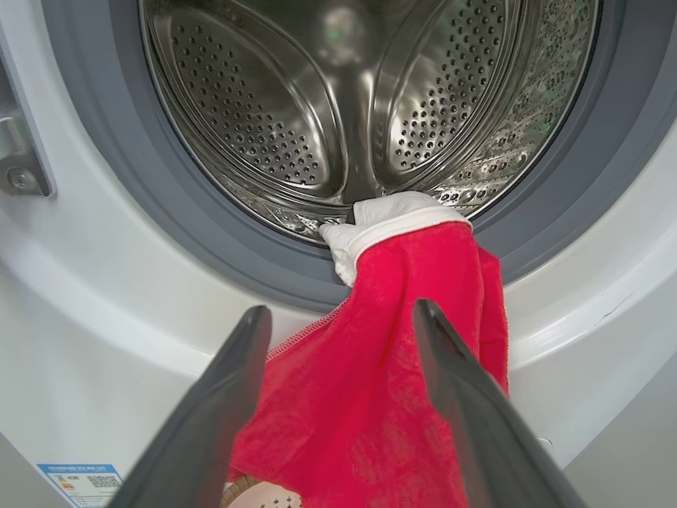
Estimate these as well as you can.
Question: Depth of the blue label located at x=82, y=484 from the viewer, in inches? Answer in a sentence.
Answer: The distance between the lens and the blue label located at x=82, y=484 is 12.1 inches.

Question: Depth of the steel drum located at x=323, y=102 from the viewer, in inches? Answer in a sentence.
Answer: The distance between the lens and the steel drum located at x=323, y=102 is 17.4 inches.

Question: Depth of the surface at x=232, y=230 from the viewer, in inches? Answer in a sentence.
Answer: The distance between the lens and the surface at x=232, y=230 is 8.3 inches.

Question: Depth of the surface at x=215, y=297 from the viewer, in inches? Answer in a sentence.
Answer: The distance between the lens and the surface at x=215, y=297 is 8.8 inches.

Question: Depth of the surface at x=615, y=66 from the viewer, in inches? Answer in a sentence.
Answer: The distance between the lens and the surface at x=615, y=66 is 7.6 inches.

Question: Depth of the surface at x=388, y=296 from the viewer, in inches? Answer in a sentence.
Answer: The distance between the lens and the surface at x=388, y=296 is 8.7 inches.

